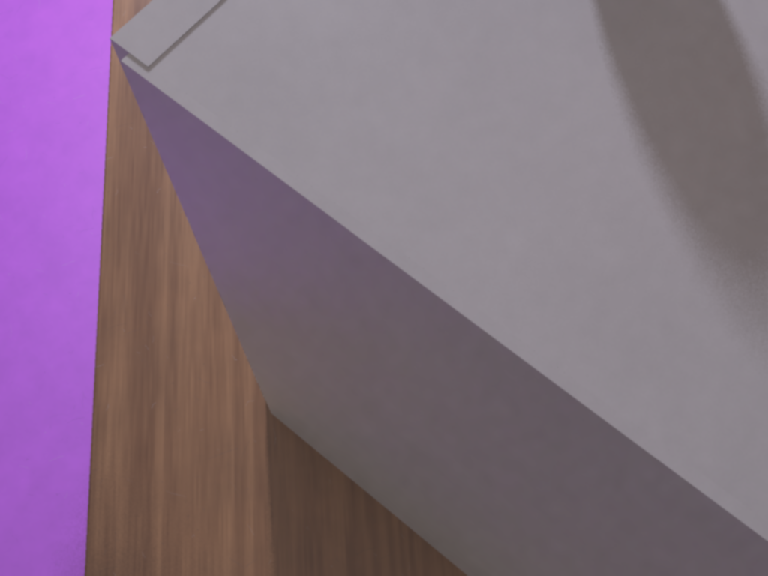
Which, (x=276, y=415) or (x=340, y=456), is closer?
(x=340, y=456)

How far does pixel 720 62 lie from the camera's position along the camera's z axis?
29.2 cm

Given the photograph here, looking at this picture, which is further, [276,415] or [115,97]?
[115,97]

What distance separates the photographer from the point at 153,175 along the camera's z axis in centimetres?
73.4

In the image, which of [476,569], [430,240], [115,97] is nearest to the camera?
[430,240]

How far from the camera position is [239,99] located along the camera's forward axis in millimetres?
288

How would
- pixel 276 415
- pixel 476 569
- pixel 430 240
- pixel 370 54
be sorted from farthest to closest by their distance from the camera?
pixel 276 415 → pixel 476 569 → pixel 370 54 → pixel 430 240

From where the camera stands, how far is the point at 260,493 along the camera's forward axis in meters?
0.639

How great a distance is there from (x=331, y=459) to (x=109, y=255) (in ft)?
0.751

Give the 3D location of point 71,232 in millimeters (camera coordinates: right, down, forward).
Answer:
(-532, -94, 1636)

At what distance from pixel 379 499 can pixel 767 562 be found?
397 millimetres

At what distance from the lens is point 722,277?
264 mm

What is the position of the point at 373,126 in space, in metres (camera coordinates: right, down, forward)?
(-0.003, -0.048, 0.284)

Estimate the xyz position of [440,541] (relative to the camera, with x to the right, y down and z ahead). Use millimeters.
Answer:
(35, 155, 587)

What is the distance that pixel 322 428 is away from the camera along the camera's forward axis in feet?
1.846

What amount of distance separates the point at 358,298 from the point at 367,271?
0.029m

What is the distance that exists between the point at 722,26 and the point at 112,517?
19.60 inches

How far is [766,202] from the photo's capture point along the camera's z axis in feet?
0.896

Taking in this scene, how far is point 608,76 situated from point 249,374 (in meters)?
0.432

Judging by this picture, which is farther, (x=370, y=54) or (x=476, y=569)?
(x=476, y=569)

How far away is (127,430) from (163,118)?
1.289 ft

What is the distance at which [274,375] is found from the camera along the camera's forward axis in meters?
0.535

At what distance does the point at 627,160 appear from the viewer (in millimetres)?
279
